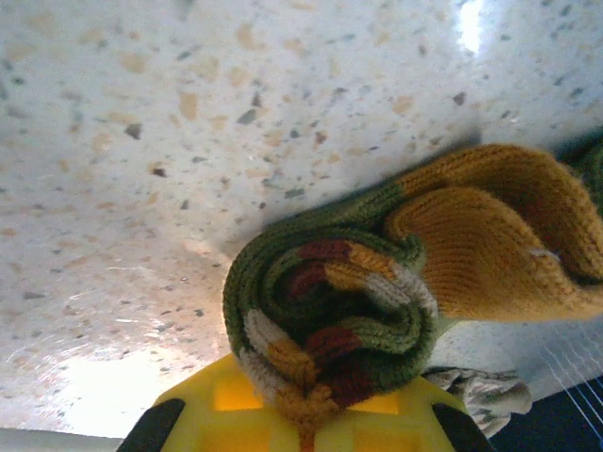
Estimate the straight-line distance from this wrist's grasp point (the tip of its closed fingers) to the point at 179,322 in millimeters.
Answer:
35

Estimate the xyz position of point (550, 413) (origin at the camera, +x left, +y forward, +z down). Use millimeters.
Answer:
(-447, 651, 338)

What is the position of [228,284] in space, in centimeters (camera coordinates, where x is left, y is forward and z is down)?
(1.5, 7.6, 1.2)

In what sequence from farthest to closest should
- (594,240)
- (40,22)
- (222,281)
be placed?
(222,281)
(594,240)
(40,22)

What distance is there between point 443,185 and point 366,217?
0.017 metres

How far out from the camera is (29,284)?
0.071 metres

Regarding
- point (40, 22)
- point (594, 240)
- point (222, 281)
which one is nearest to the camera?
point (40, 22)

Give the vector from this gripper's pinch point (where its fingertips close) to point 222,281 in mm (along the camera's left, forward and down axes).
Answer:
(20, -5, -21)

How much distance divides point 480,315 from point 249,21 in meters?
0.078

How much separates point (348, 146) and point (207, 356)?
0.084m

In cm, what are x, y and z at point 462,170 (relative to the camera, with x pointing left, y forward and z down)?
(-3.3, 7.5, -1.1)

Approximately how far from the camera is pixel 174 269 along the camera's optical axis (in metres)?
0.080

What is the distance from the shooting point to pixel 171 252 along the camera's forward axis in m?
0.075

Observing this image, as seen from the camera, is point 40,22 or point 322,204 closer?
point 40,22

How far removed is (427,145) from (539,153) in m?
0.021

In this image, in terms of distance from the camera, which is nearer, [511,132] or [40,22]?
[40,22]

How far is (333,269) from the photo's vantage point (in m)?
0.073

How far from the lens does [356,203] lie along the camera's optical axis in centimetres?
7.7

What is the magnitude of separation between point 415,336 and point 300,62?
0.053 meters

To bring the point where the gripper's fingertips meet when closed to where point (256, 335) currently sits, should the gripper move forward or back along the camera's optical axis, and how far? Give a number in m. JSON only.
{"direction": "back", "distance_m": 0.023}

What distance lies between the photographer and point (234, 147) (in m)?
0.061

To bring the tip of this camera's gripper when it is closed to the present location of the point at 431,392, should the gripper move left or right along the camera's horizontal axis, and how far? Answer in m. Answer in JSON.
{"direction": "right", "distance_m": 0.022}

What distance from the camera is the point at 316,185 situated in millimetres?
73

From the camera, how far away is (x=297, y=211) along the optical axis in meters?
0.077

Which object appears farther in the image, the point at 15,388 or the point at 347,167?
the point at 15,388

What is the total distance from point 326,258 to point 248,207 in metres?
0.019

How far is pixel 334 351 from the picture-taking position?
65 mm
